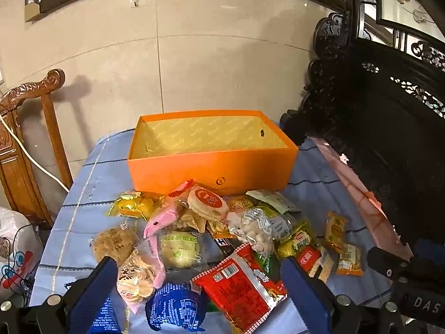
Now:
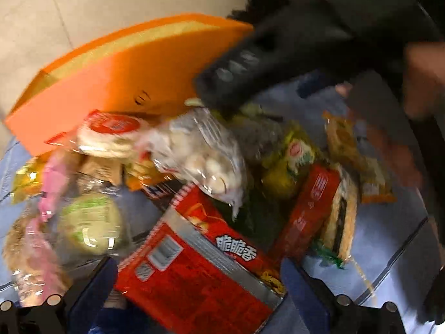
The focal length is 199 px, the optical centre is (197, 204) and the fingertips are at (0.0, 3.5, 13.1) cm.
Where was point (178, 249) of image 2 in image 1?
[236, 270]
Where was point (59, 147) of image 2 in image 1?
[177, 201]
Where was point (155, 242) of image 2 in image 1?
[226, 266]
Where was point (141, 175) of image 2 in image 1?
[218, 232]
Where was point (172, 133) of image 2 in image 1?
[244, 218]
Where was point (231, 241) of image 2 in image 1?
[259, 272]
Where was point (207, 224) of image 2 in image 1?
[251, 262]
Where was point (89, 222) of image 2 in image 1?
[185, 248]
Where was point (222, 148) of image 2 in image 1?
[265, 231]
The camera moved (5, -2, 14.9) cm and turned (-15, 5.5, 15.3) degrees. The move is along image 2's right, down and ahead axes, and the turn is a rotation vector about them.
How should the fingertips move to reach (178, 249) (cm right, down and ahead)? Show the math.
Match in image 1: (236, 270)
Lens distortion: too large to triangulate
Depth ≈ 11.1 cm
Right of the camera = (x − centre x) × depth / focal length = (178 − 197) × 11.1 / 199 = -1.1 cm
Down from the camera = (y − centre y) × depth / focal length = (249 − 204) × 11.1 / 199 = 2.5 cm
From the fingertips = (right, down, depth) − fingertips = (-1.1, 2.5, 11.1) − (0.0, 3.5, 13.1) = (-1.1, -1.0, -2.0) cm
Would closing now pinch that exact spot? maybe
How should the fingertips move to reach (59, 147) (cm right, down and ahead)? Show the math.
Match in image 1: (177, 201)
Lens distortion: too large to triangulate
Depth ≈ 13.8 cm
Right of the camera ≈ -12.1 cm
Down from the camera ≈ -5.0 cm
From the fingertips = (right, down, depth) − fingertips = (-12.1, -5.0, 13.8) − (0.0, 3.5, 13.1) = (-12.1, -8.5, 0.7) cm
Would closing now pinch that exact spot? no
